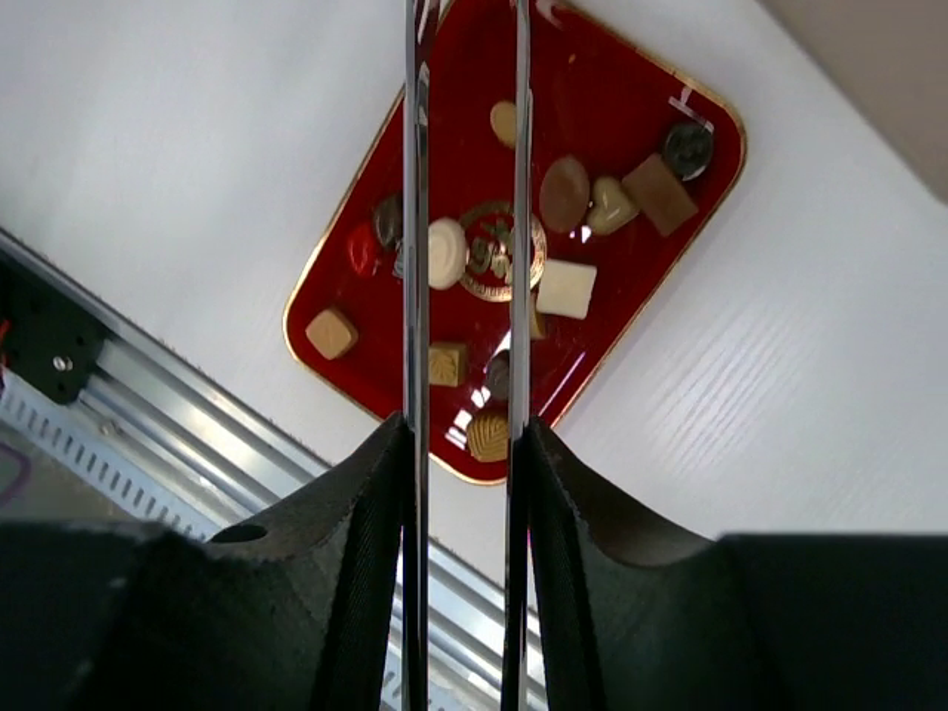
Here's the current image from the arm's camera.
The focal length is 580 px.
- As the wrist camera sees it, which direction, left or right, brings the gripper toward contact with the cream square at (568, 282)?
= right
- Sliding the brown square at (653, 185) straight sideways in the image until it meets the cream round chocolate at (446, 236), which direction would it travel: left or right?
= left
- If you average the pixel positions of the cream round chocolate at (446, 236) and the brown square at (653, 185), is the result to the right or left of the cream round chocolate at (446, 236)?
= right
- If a vertical line through the gripper splits the frame and I delete the piece holding the cream square at (568, 282), is it the right or left piece that gets deleted?
= right
